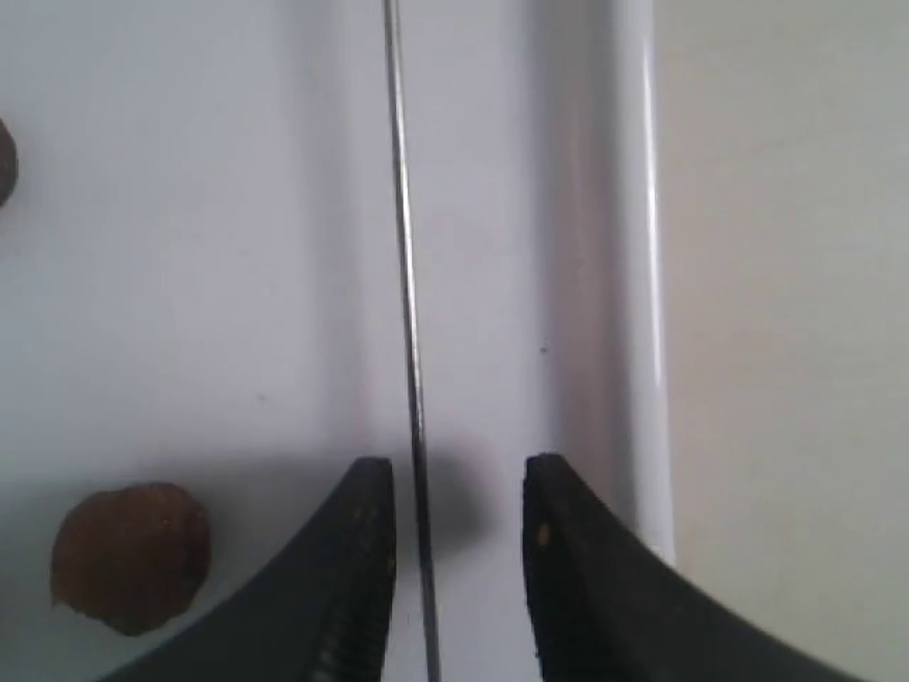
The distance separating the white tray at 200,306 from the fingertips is 0.06 m.
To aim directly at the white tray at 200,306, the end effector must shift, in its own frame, up.
